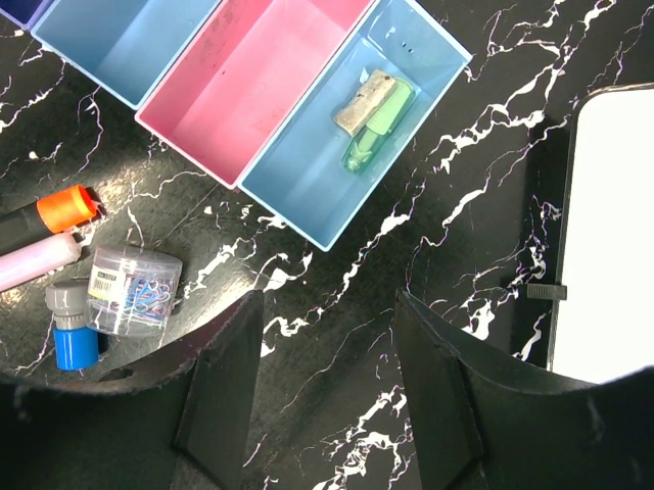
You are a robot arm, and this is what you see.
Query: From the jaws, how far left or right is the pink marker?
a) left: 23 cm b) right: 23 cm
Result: a
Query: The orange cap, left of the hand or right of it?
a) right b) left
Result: b
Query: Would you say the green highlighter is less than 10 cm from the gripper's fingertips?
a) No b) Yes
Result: a
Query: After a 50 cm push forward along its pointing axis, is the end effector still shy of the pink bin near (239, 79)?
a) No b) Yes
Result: a
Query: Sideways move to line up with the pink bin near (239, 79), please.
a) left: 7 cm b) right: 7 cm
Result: a
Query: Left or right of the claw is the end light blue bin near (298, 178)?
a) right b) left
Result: b
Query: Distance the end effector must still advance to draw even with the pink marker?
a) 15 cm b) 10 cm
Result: b
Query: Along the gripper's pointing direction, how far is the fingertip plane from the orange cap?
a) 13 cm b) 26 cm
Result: a
